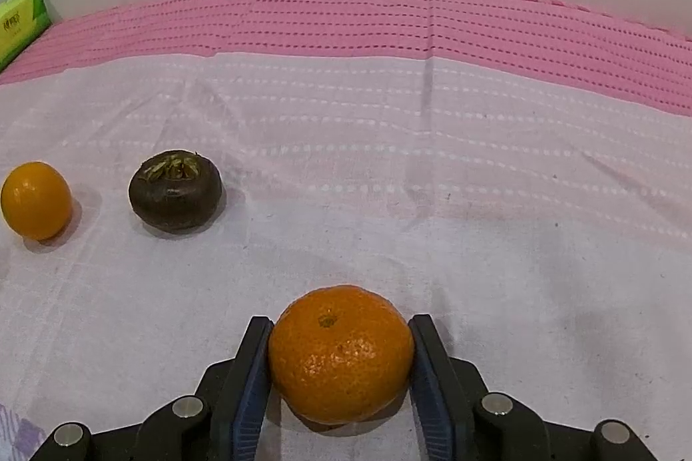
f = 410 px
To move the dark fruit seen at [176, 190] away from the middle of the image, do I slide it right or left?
left

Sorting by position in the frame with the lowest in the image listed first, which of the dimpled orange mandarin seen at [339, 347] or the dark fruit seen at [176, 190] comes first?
the dimpled orange mandarin

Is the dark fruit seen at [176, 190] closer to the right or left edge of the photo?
left

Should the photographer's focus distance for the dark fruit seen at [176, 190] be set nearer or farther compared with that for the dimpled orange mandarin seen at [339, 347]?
farther

